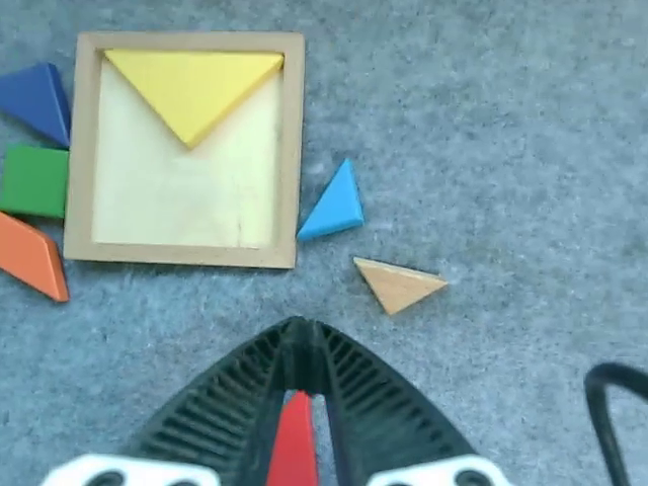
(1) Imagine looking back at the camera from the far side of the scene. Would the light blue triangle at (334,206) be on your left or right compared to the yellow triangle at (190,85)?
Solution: left
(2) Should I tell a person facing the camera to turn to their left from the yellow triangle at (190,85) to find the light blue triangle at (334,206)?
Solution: yes
